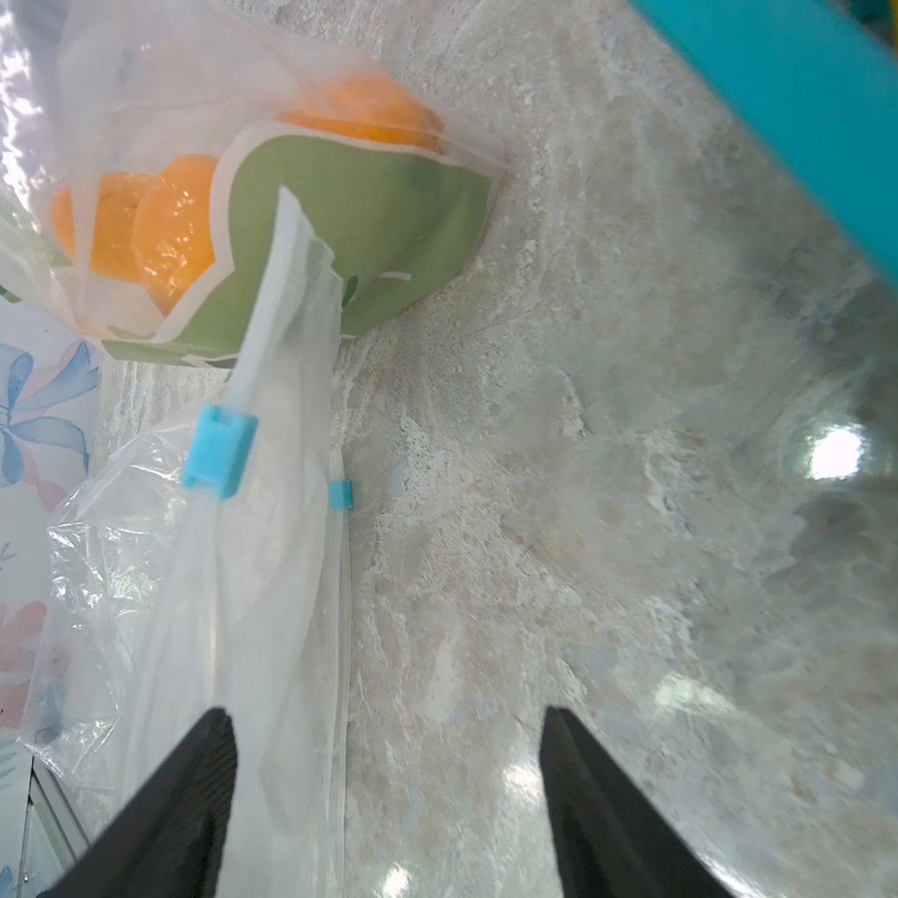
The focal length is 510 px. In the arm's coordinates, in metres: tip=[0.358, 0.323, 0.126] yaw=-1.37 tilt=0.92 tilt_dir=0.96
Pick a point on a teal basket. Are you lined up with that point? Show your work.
Teal basket: at (802, 57)
Spot straight below the gripper: (398, 734)
Offset right in the image ~ 0.067 m
Offset up in the image ~ 0.095 m
Image right, in the arm's axes = (cos(yaw), sin(yaw)) = (cos(-1.37), sin(-1.37)) = (0.199, -0.980)
Image up, in the arm's axes = (-sin(yaw), cos(yaw)) = (0.980, 0.199)
Move = offset right * image right + offset up * image up = 0.067 * (0.199, -0.980) + 0.095 * (0.980, 0.199) = (0.106, -0.047) m
Target = tip + move = (0.358, 0.323) + (0.106, -0.047) = (0.464, 0.276) m
Distance to move = sqrt(0.106**2 + (-0.047)**2) = 0.116 m
Lined up (within 0.02 m)? 0.116 >= 0.02, so no
